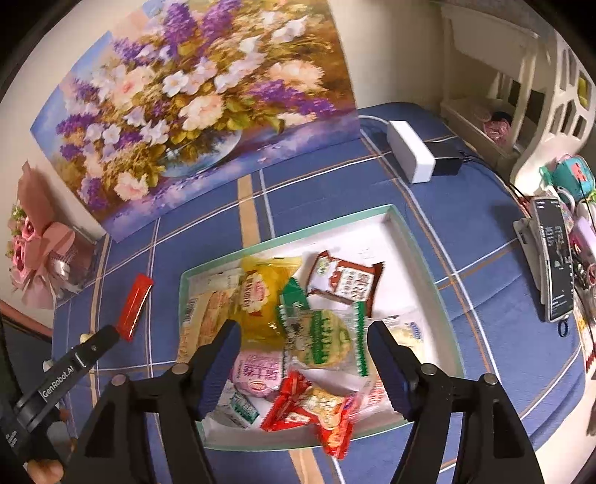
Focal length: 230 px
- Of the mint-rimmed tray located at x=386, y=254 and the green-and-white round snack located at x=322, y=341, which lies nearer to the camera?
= green-and-white round snack
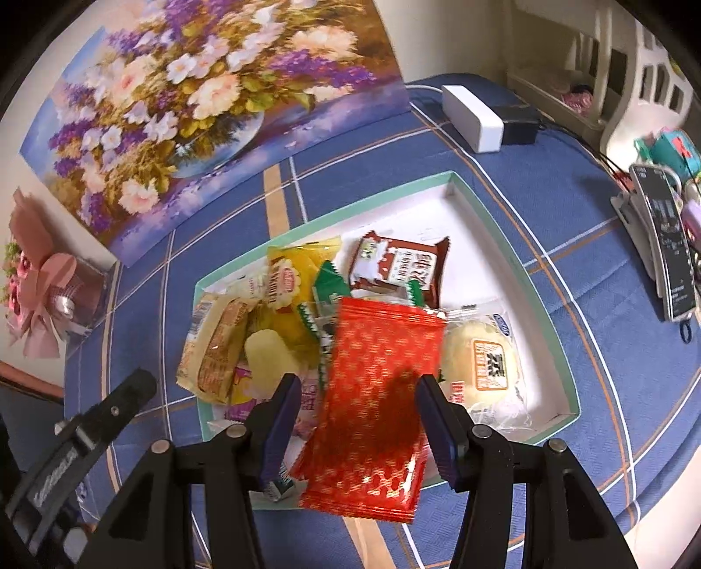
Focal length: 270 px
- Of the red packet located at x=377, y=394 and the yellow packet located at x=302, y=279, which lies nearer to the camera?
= red packet
